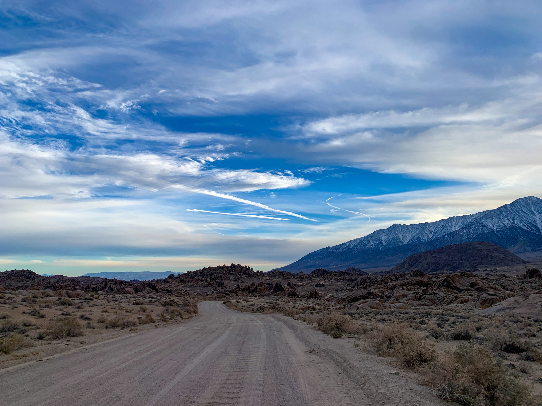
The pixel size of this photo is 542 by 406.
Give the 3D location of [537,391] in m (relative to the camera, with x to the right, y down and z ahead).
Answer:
(6.51, 4.61, 8.30)

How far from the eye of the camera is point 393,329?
527 inches

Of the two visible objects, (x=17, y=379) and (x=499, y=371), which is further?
(x=17, y=379)

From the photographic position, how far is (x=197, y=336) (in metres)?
18.5

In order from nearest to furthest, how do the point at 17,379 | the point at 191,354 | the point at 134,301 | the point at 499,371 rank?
the point at 499,371 → the point at 17,379 → the point at 191,354 → the point at 134,301

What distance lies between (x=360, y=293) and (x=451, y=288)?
44.3 ft

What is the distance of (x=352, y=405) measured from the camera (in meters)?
7.12

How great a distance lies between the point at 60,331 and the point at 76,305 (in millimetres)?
16647

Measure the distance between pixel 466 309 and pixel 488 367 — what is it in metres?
28.9

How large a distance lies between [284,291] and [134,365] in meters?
70.7

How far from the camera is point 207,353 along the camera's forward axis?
1287 cm

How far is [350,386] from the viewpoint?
337 inches

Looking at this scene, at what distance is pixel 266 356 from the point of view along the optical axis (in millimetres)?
12531

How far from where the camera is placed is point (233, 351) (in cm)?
1345

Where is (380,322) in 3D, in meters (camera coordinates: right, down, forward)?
(7.76, 8.49, 24.11)

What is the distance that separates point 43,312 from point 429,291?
44305mm

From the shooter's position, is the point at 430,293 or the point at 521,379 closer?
the point at 521,379

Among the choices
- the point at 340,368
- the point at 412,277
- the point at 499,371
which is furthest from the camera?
the point at 412,277

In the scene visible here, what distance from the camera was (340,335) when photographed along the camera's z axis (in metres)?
17.4

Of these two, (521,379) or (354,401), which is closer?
(354,401)

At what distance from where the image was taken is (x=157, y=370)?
988 centimetres

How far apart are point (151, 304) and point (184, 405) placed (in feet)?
128

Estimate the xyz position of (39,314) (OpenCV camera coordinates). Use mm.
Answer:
(-14819, 7108, 21766)
